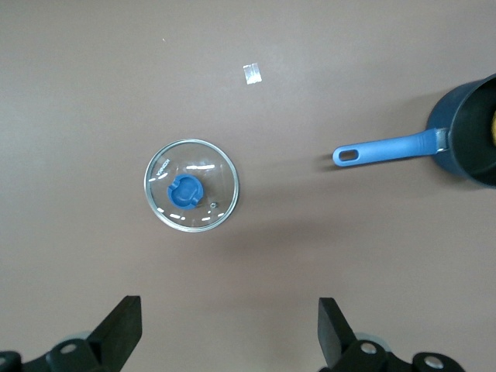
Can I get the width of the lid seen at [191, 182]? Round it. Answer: roughly 0.17m
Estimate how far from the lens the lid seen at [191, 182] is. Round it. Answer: Somewhere near 0.50m.
